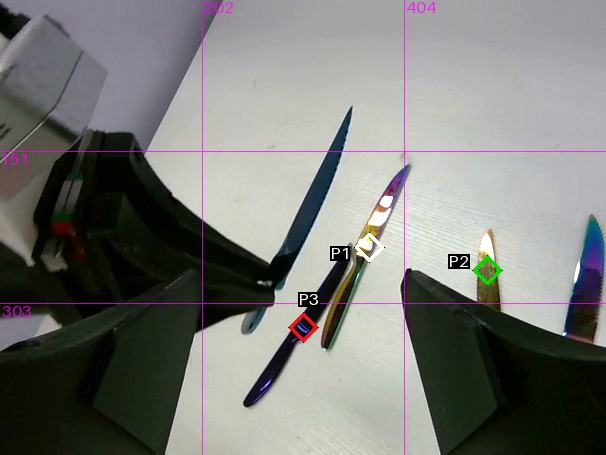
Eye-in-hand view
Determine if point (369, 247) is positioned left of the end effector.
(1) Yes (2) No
2

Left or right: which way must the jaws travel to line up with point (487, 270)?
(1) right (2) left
1

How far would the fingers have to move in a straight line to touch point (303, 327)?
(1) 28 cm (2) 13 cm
1

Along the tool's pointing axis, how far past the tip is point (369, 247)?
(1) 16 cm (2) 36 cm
1

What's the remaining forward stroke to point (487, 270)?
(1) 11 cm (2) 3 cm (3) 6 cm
1

